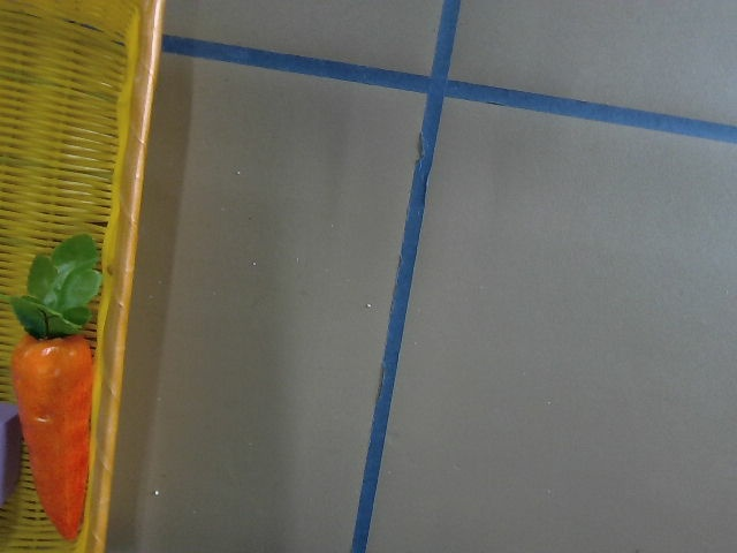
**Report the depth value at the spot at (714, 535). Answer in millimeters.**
The camera is 367 millimeters from the spot at (714, 535).

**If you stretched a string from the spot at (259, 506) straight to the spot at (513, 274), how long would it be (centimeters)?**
Somewhere around 23.1 centimeters.

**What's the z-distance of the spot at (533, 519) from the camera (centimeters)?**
Estimated at 36.5 centimeters.

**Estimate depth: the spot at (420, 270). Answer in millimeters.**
Looks like 339 millimeters.

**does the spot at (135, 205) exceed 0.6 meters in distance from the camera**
nope

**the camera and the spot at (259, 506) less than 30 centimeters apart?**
nope

